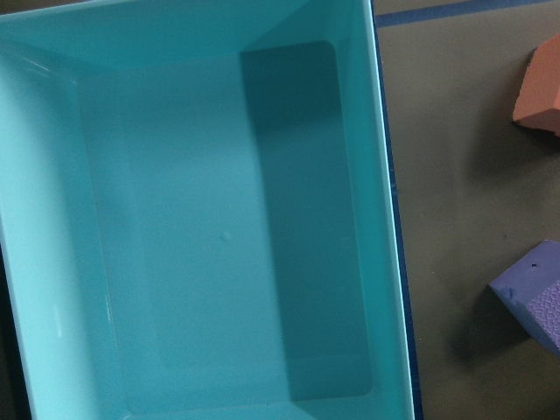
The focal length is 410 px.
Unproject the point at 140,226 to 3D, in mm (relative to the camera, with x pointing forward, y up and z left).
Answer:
(351, -12, 120)

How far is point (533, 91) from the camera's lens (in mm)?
306

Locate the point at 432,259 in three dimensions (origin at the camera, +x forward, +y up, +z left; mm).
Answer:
(341, -39, -127)

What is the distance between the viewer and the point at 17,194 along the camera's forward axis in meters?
0.27

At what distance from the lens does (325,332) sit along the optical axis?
35.0 centimetres

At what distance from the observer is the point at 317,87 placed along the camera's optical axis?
33.4cm

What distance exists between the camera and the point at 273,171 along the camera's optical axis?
1.119ft

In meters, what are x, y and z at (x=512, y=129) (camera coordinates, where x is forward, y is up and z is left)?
(0.330, 0.068, -0.188)

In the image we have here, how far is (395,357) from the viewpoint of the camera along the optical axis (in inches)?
10.16

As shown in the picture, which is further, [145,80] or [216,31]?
[145,80]

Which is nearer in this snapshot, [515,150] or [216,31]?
[216,31]

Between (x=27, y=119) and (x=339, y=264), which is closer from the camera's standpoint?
(x=27, y=119)

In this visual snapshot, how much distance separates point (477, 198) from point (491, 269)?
6.1 centimetres

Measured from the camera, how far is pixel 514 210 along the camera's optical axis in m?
0.33

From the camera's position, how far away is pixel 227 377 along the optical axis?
1.171 feet

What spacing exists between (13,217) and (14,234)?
0.01m

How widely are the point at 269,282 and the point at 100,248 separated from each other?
15.0 cm

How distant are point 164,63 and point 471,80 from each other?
25.2cm

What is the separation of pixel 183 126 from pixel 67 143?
0.09 metres

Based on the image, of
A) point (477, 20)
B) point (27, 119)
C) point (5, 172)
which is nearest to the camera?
point (5, 172)

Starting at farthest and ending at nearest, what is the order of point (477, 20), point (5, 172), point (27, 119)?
point (477, 20), point (27, 119), point (5, 172)

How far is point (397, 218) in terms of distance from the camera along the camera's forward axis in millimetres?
340

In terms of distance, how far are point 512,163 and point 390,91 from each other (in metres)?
0.12
